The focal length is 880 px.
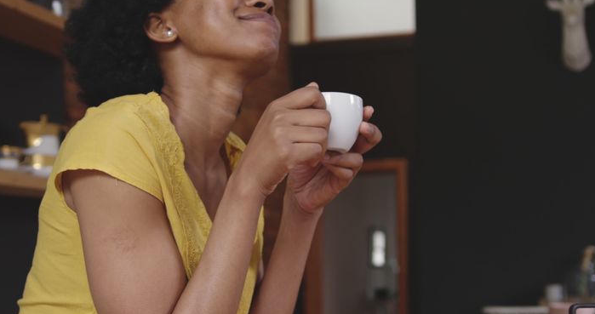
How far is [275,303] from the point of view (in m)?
1.26

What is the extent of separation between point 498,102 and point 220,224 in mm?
4437

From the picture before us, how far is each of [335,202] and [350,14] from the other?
2.08 metres

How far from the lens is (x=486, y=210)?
5147 mm

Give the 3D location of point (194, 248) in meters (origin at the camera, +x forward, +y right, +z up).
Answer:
(1.12, -0.13, -0.12)

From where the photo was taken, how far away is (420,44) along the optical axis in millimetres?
5417

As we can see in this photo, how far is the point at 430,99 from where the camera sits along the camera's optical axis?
211 inches

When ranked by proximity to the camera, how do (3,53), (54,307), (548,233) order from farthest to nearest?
(548,233), (3,53), (54,307)

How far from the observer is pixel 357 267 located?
10016mm

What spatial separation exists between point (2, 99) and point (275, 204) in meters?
4.68

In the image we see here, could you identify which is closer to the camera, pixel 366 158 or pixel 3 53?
pixel 3 53

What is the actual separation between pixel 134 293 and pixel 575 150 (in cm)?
442

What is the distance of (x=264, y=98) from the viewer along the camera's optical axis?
310 inches

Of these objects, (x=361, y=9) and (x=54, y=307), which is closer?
(x=54, y=307)

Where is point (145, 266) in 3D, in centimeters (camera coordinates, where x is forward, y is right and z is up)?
(97, -17, -12)

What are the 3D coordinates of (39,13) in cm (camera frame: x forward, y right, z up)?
(311, -91, 51)

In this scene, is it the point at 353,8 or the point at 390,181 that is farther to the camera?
the point at 390,181

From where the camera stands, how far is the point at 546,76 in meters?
5.11

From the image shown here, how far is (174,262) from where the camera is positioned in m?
1.00

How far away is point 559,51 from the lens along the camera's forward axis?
200 inches

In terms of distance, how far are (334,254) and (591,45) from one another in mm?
5076

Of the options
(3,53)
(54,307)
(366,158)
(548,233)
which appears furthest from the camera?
(366,158)

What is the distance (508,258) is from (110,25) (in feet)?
13.4
